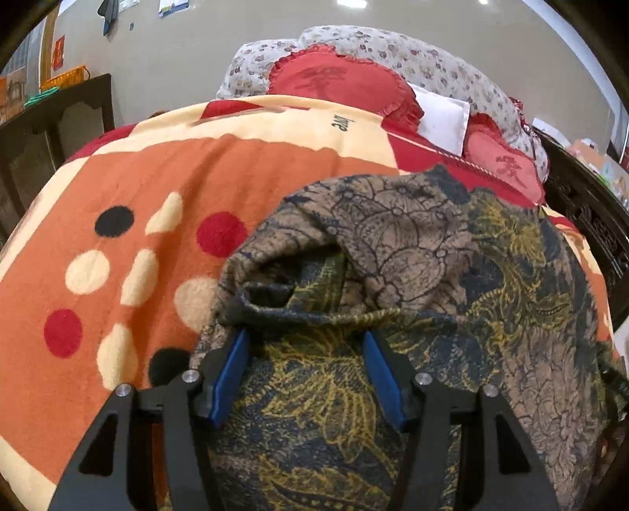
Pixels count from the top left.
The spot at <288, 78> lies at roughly 0.496 meters from the camera.
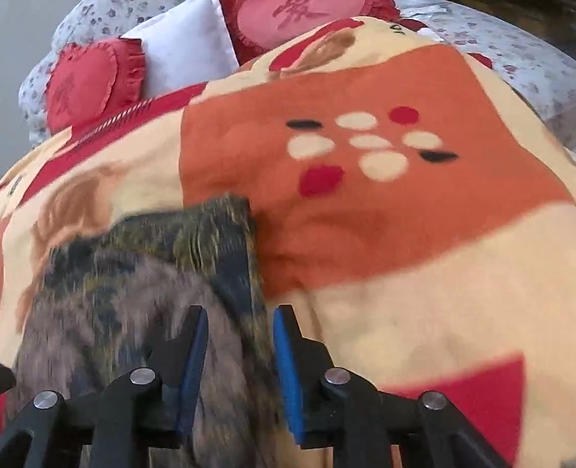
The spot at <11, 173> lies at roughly 0.484 meters from the camera.
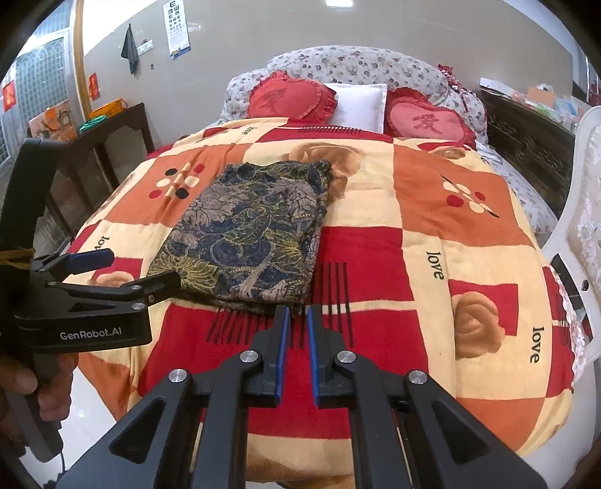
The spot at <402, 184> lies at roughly 0.387 meters from the camera.
